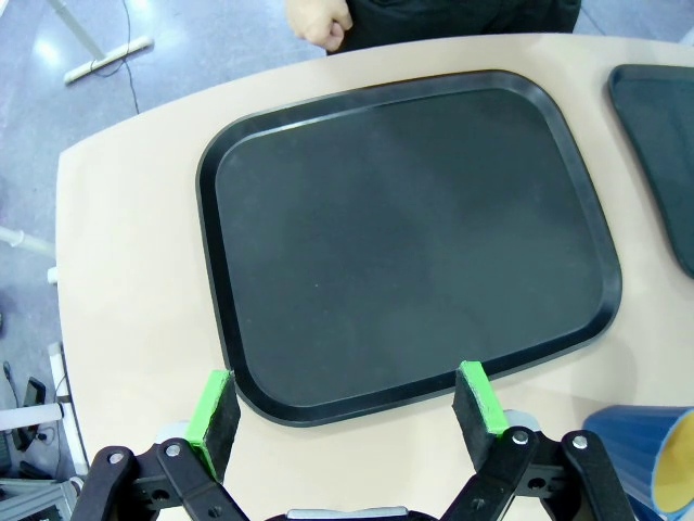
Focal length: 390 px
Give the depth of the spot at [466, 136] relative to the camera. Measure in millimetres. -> Roughly 332 mm.
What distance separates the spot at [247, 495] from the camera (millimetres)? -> Roughly 282 mm.
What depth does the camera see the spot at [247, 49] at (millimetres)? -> Roughly 1414 mm.
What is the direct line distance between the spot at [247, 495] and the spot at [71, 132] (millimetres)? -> Roughly 1819 mm.
